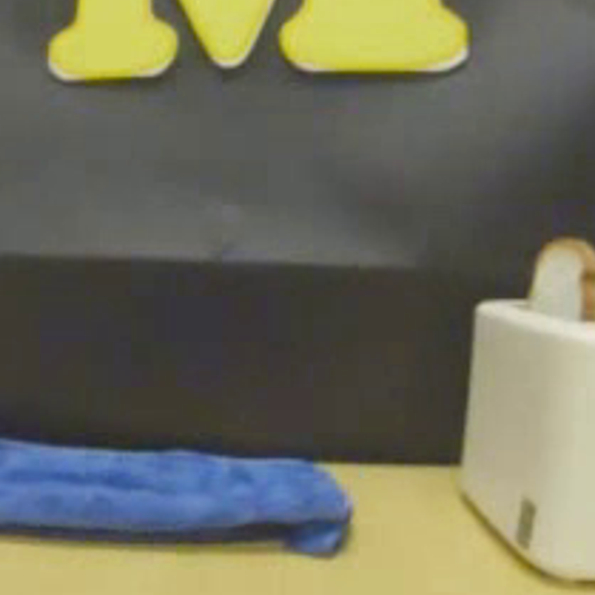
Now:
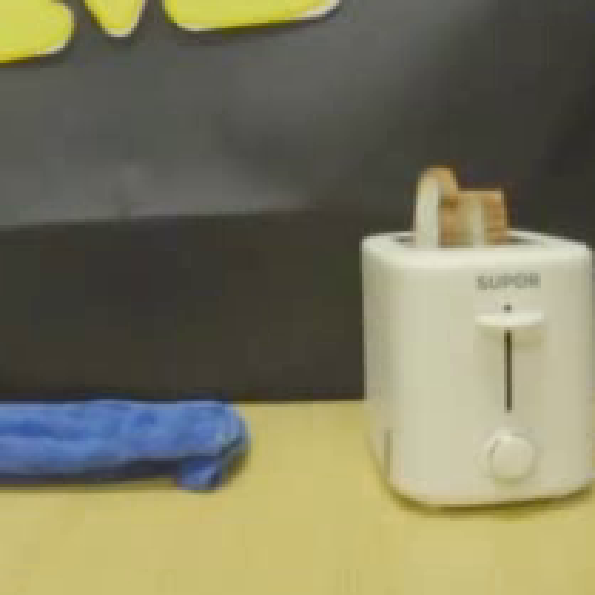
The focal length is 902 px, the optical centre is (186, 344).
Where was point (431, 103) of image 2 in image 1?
[552, 172]
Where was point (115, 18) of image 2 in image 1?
[224, 47]
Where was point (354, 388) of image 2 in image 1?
[446, 454]
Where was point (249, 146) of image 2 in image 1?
[359, 194]
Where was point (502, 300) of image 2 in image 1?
out of view
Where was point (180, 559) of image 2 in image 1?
out of view
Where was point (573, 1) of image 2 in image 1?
out of view
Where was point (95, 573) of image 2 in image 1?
out of view
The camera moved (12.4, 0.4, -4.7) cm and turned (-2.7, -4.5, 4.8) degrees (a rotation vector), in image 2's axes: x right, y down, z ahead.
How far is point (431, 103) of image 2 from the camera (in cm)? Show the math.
Match in image 1: (552, 172)
Lens distortion: too large to triangulate
Depth by eye ≈ 65.6 cm
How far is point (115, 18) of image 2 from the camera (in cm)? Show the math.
Match in image 1: (224, 47)
Lens distortion: too large to triangulate
Depth by eye ≈ 74.2 cm
